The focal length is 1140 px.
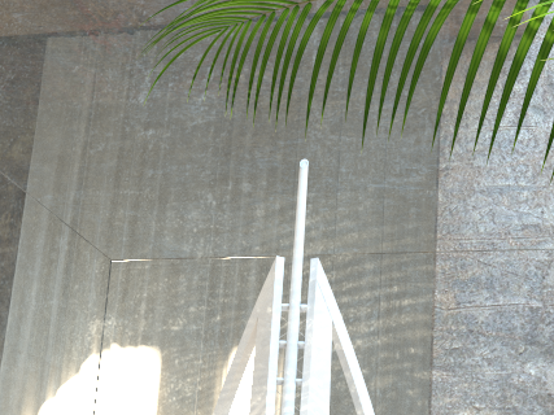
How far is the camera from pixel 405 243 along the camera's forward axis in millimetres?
63533

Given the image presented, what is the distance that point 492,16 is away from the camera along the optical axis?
515 millimetres

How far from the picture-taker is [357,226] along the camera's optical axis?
6502cm

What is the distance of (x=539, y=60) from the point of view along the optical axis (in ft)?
1.74

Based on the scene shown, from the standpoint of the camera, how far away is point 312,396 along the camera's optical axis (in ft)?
121

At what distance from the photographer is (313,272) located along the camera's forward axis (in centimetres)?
3742

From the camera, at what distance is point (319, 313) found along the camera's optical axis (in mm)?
36689

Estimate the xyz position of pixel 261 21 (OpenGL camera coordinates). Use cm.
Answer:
(-1, 9, -57)

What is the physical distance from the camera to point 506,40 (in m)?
0.53

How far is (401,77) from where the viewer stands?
568mm
